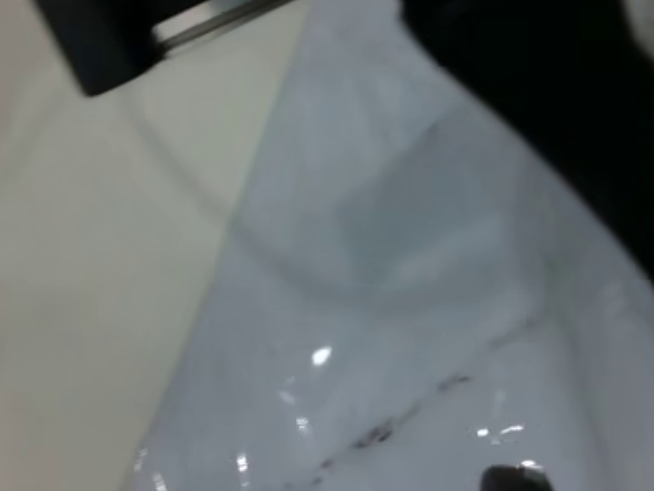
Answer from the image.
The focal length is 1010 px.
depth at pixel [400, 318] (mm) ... 283
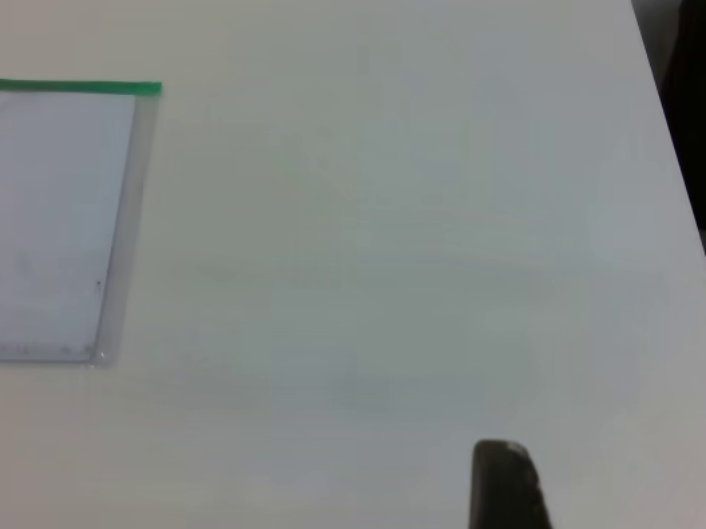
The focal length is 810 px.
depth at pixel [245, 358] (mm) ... 509
